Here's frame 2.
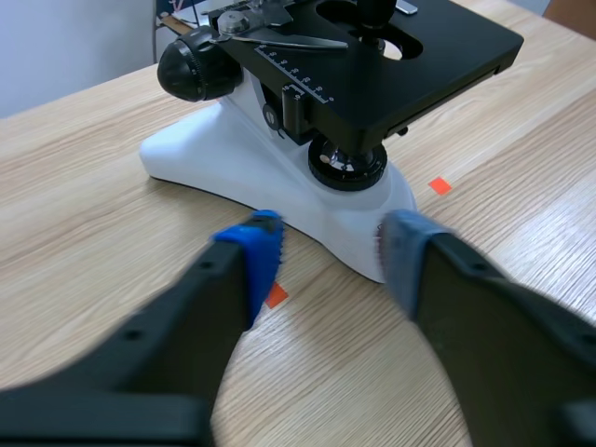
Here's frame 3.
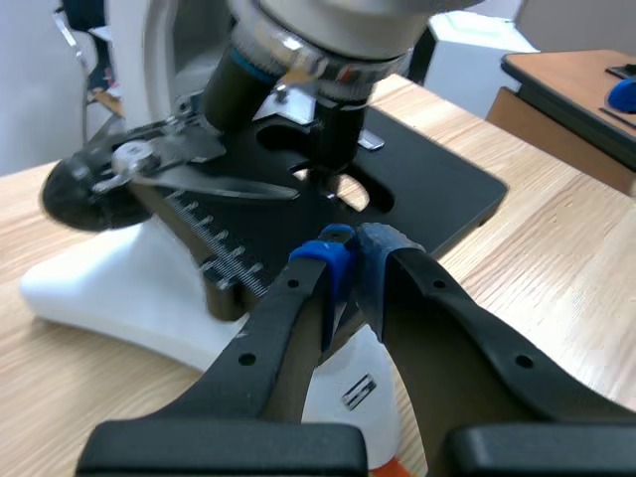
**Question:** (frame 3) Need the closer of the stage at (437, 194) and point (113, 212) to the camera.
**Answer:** the stage at (437, 194)

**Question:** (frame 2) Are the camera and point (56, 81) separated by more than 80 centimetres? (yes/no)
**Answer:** yes

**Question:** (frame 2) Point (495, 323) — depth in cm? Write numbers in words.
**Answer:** nine centimetres

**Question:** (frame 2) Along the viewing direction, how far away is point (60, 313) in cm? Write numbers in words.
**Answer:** thirty-one centimetres

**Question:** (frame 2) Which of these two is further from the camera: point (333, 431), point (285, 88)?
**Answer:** point (333, 431)

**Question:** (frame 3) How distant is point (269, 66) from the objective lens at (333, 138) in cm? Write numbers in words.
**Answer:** four centimetres

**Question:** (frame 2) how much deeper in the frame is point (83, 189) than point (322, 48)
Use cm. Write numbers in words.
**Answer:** eighteen centimetres

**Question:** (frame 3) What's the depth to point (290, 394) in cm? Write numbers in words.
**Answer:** eight centimetres

